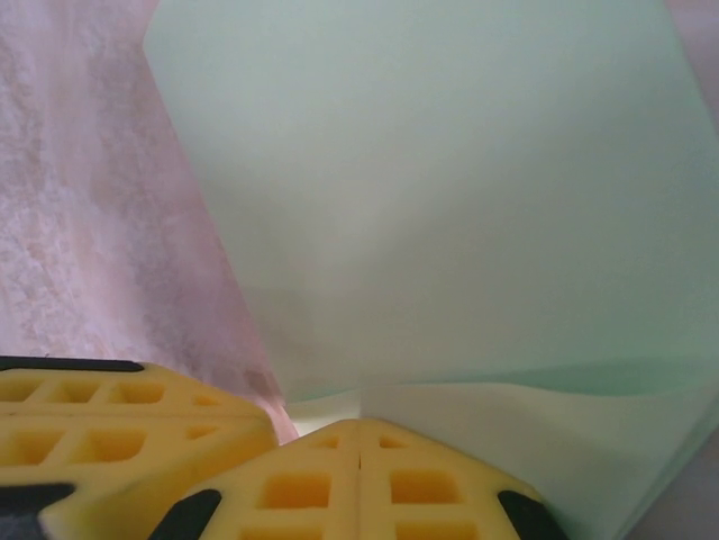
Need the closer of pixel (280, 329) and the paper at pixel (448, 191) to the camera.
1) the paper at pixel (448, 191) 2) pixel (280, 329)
1)
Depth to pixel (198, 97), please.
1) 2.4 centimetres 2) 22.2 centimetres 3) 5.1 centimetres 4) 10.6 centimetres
4)
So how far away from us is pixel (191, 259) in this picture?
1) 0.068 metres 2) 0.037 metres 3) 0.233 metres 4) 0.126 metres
4)
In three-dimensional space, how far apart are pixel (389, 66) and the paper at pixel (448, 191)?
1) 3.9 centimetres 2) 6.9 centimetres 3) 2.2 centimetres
3)
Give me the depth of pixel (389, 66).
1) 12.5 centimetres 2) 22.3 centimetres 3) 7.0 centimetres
3)
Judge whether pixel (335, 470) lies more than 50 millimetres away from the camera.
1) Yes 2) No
1)
